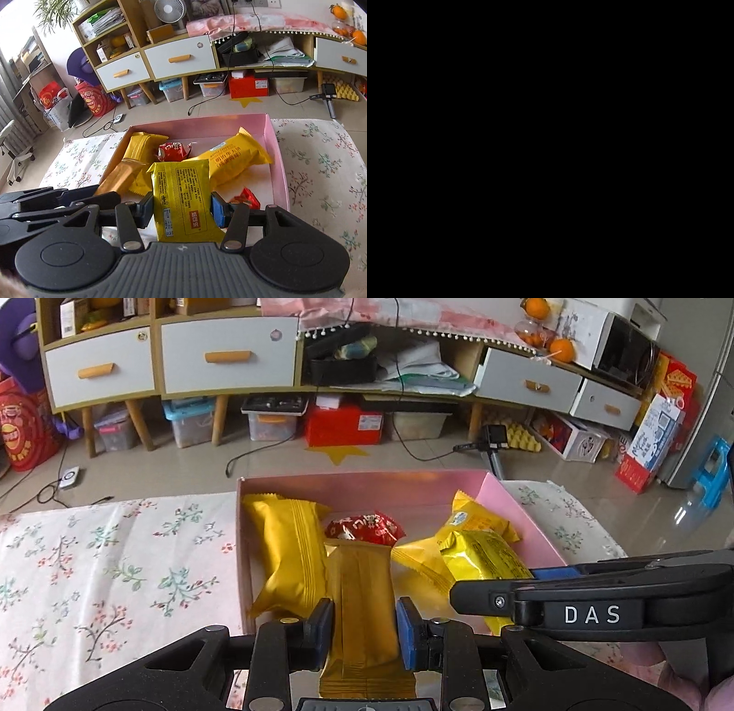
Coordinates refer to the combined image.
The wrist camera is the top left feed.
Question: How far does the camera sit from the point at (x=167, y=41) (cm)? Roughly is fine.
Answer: Depth: 75 centimeters.

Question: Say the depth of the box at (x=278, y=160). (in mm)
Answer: Looks like 188 millimeters.

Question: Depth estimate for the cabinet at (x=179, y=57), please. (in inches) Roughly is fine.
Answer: 32 inches.

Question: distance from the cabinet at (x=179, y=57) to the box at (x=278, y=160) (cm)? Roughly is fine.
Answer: That's roughly 83 centimeters.

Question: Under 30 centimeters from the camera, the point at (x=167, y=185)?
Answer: Yes

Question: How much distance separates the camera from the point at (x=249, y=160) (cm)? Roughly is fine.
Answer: Close to 21 centimeters.

